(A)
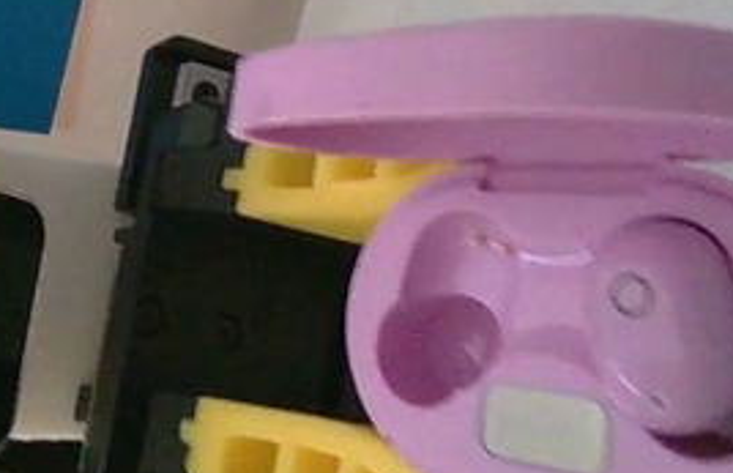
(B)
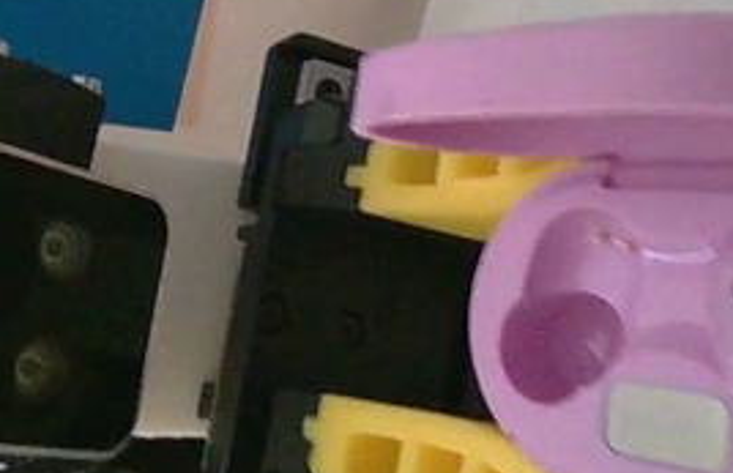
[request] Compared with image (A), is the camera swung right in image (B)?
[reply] No.
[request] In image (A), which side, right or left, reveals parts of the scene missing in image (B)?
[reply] Right.
